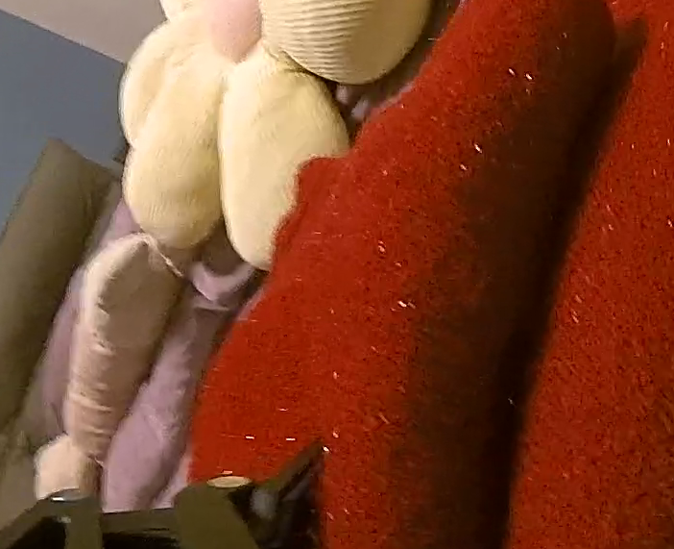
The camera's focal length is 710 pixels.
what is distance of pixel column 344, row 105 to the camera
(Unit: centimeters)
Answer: 60.5 cm
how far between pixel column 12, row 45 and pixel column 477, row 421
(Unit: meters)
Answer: 2.956 m
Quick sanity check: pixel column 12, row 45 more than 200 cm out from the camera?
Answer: Yes
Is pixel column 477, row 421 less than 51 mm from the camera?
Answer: No
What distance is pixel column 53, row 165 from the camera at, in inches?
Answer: 82.2 in
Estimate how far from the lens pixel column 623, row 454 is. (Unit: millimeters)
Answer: 78 mm
